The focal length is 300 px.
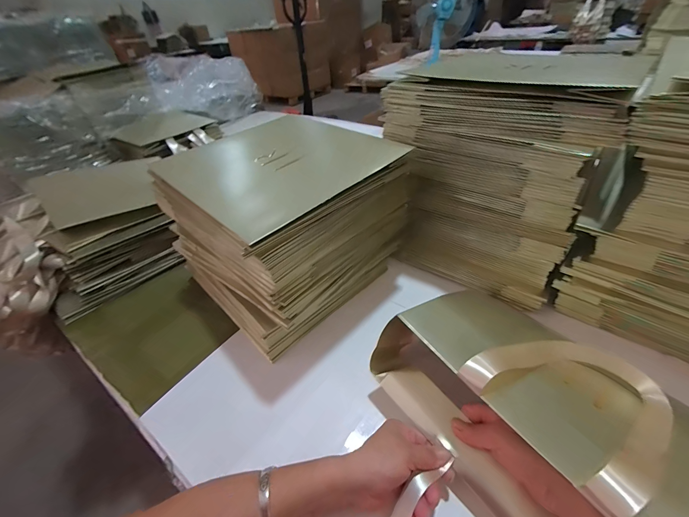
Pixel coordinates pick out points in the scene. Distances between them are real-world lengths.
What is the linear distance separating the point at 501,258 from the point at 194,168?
0.568 metres

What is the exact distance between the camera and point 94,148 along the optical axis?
3.717 feet

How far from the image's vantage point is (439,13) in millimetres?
1832

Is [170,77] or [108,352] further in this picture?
[170,77]

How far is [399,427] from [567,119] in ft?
1.363

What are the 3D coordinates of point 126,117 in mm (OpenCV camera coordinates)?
(-903, -582, 1227)

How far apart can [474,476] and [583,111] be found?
1.471 ft

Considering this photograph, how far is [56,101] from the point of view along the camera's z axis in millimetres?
999

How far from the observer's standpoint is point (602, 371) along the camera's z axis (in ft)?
1.156

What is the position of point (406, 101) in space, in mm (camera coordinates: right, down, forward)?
(95, -239, 451)

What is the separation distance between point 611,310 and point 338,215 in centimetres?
43.8

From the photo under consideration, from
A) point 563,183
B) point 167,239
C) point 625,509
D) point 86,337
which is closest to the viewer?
point 625,509

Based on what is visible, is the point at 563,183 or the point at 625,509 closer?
the point at 625,509

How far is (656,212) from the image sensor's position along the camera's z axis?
13.24 inches

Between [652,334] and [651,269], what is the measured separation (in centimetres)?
10.9

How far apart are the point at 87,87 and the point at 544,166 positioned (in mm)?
1378

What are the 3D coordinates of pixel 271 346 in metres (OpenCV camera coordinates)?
(-0.111, 0.133, 0.448)

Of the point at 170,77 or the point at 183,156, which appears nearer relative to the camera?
the point at 183,156

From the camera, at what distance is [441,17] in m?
1.839

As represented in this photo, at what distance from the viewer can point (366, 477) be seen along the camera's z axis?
0.282m

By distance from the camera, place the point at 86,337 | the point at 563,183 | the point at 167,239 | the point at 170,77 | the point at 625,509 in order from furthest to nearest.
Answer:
1. the point at 170,77
2. the point at 167,239
3. the point at 86,337
4. the point at 563,183
5. the point at 625,509

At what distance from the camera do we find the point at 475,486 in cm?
34.0

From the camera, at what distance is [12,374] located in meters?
1.245
